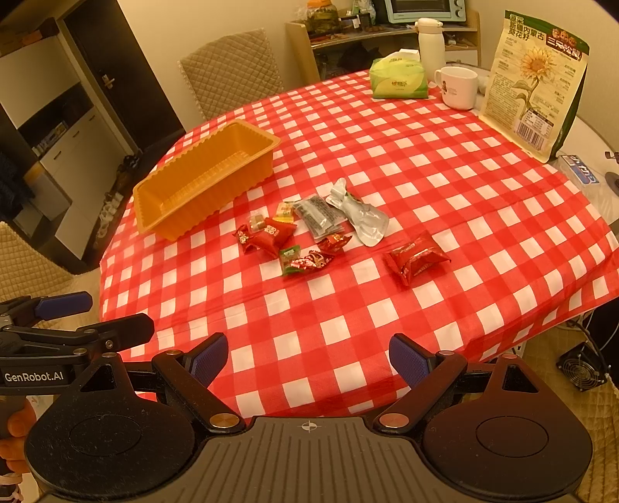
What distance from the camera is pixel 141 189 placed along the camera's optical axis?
0.521m

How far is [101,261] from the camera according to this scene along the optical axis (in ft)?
1.681

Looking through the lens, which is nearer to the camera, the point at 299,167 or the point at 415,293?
the point at 415,293

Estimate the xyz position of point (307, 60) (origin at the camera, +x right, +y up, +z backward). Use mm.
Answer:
(-5, 951, -1081)

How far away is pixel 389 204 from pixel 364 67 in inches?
49.60

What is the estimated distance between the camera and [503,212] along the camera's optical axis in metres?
0.332

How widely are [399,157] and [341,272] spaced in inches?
9.68

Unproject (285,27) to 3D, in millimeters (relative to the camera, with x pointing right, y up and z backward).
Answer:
(-119, 1236, -1108)

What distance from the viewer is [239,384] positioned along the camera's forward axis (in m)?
0.301

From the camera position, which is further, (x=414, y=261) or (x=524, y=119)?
(x=524, y=119)

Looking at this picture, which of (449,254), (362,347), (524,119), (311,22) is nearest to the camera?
(362,347)

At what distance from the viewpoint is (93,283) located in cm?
103.4

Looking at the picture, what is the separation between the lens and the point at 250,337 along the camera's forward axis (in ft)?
1.087

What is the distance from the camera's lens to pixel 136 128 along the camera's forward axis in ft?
8.683

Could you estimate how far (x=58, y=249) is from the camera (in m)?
1.625

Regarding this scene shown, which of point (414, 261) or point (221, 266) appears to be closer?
point (414, 261)

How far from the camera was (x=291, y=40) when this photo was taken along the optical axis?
44.74 inches

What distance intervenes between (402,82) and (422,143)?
0.213 m

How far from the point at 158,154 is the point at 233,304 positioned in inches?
118.66

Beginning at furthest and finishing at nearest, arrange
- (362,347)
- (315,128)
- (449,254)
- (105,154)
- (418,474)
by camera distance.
(105,154) > (315,128) > (449,254) > (362,347) > (418,474)

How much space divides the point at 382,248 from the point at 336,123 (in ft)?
1.187

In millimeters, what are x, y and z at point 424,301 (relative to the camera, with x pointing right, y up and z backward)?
(128, -36, -301)

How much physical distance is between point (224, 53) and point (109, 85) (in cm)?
232.5
